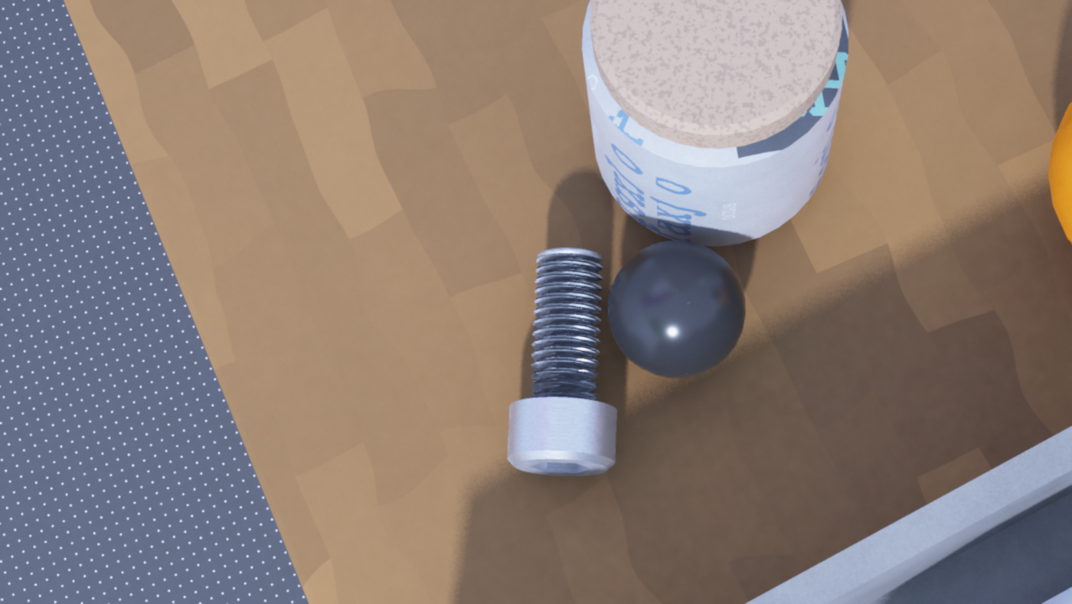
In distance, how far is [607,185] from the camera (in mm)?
680

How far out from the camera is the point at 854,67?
2.270ft

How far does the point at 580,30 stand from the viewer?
0.70m

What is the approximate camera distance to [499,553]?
2.170 feet

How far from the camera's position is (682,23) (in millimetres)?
590

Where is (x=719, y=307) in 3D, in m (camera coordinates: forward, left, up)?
(0.639, -0.052, -0.002)

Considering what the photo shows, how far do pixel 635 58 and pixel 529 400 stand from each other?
0.359 ft

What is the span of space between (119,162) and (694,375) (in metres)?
1.05

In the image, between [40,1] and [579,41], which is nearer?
[579,41]

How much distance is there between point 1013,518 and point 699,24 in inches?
6.50

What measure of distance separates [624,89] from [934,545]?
14.1 centimetres

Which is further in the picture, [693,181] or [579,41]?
[579,41]

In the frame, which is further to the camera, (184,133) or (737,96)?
(184,133)

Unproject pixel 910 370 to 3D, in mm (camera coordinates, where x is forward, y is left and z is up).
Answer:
(667, -110, -20)

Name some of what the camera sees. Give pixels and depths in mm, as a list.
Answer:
- bolt (564, 375): 650 mm

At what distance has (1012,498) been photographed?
581 mm

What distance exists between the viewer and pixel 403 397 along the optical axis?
0.68 m

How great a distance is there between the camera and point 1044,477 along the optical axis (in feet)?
1.91
